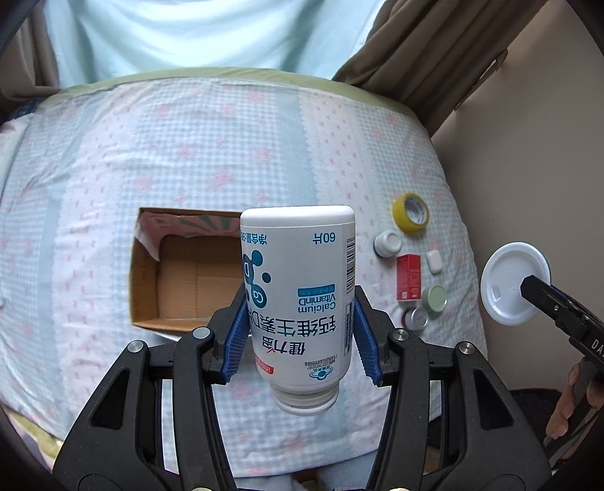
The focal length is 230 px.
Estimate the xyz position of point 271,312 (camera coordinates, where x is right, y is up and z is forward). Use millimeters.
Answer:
(-11, -29, 79)

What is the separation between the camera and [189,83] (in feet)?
1.59

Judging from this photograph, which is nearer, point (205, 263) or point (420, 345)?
point (420, 345)

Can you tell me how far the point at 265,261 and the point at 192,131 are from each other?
50.0cm

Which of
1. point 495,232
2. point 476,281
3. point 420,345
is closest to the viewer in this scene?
point 420,345

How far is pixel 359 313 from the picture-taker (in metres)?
0.09

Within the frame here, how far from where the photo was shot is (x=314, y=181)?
1.628ft

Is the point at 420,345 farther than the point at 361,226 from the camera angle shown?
No

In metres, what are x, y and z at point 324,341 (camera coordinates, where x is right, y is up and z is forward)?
(0.008, -0.041, 0.081)

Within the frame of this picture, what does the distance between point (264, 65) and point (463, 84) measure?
78.3 cm

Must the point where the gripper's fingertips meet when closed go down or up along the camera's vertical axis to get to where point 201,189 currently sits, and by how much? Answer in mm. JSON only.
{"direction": "up", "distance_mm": 117}

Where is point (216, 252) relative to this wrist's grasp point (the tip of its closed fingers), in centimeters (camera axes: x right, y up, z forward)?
(-15.0, -0.1, 25.6)

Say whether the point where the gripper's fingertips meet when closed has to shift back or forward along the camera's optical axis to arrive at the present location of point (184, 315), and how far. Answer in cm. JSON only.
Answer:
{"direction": "forward", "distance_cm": 20.5}

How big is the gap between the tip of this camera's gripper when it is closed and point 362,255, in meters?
0.37

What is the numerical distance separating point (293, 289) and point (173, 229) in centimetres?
34.5

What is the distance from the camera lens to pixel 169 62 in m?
0.61

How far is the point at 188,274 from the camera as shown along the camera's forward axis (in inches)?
14.16

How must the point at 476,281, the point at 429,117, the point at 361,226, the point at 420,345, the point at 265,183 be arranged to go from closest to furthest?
the point at 420,345, the point at 265,183, the point at 361,226, the point at 476,281, the point at 429,117

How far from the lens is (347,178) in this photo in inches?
20.72

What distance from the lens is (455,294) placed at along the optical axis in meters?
0.51

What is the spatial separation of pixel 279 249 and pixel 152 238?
338mm

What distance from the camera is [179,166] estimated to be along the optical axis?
1.365 feet

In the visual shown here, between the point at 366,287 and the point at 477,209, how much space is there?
61.1 cm

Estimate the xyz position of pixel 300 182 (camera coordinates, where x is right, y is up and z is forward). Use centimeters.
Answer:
(-0.4, 10.4, 48.6)

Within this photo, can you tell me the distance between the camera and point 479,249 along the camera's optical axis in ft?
2.23

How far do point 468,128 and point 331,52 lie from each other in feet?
2.06

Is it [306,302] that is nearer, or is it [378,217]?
[306,302]
